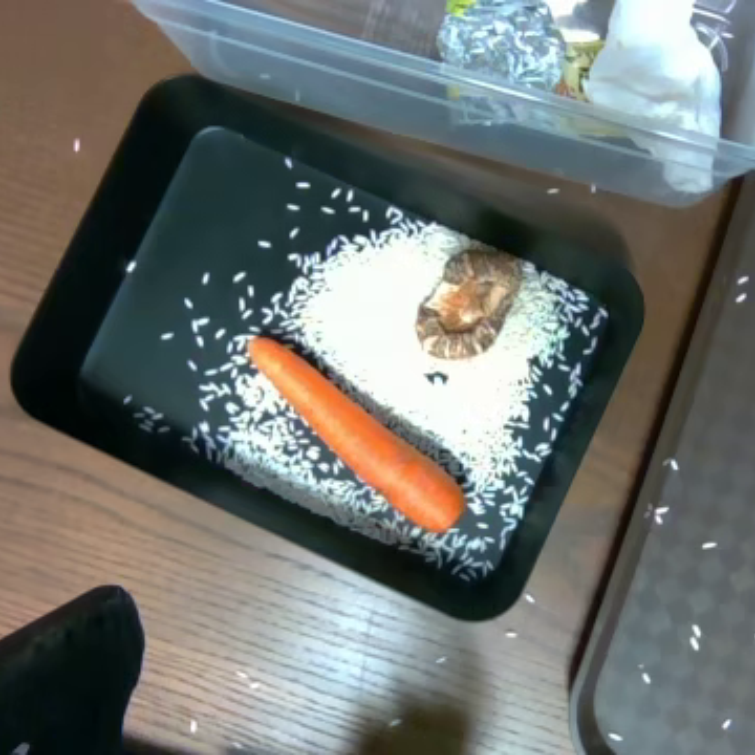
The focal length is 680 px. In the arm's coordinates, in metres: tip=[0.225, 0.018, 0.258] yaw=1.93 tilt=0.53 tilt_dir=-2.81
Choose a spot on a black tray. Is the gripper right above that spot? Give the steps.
Black tray: at (191, 105)
Spot straight below the gripper: (454, 483)
Offset right in the image ≈ -0.143 m
Offset up in the image ≈ 0.198 m
Image right, in the arm's axes = (cos(yaw), sin(yaw)) = (cos(1.93), sin(1.93)) = (-0.352, 0.936)
Image up, in the arm's axes = (-sin(yaw), cos(yaw)) = (-0.936, -0.352)
Move = offset right · image right + offset up · image up = -0.143 · (-0.352, 0.936) + 0.198 · (-0.936, -0.352) = (-0.135, -0.204) m
Goal = tip + move = (0.225, 0.018) + (-0.135, -0.204) = (0.090, -0.186) m
Length of the move = √((-0.135)² + (-0.204)²) = 0.245 m
Lined up (within 0.02 m)? 0.245 ≥ 0.02, so no
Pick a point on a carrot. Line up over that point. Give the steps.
Carrot: at (386, 462)
Spot straight below the gripper: (454, 483)
Offset right in the image ≈ -0.033 m
Offset up in the image ≈ 0.010 m
Image right, in the arm's axes = (cos(yaw), sin(yaw)) = (cos(1.93), sin(1.93)) = (-0.352, 0.936)
Image up, in the arm's axes = (-sin(yaw), cos(yaw)) = (-0.936, -0.352)
Move = offset right · image right + offset up · image up = -0.033 · (-0.352, 0.936) + 0.010 · (-0.936, -0.352) = (0.002, -0.034) m
Goal = tip + move = (0.225, 0.018) + (0.002, -0.034) = (0.227, -0.016) m
Length of the move = √(0.002² + (-0.034)²) = 0.034 m
Already lined up (within 0.02 m)? 0.034 ≥ 0.02, so no
